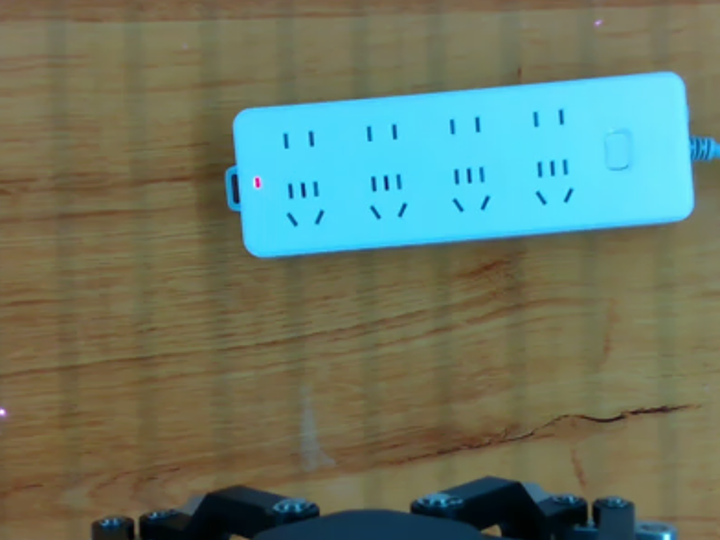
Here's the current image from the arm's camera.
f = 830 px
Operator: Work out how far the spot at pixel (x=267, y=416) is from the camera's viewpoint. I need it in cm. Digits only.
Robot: 44.6
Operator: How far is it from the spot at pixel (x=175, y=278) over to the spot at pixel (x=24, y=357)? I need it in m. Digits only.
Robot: 0.090
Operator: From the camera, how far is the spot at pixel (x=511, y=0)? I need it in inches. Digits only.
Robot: 17.6
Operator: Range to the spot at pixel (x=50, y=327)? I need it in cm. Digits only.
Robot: 44.6
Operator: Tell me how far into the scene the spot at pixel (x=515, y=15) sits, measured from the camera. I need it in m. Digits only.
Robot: 0.446
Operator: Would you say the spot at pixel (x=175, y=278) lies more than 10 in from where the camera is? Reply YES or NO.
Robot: YES.
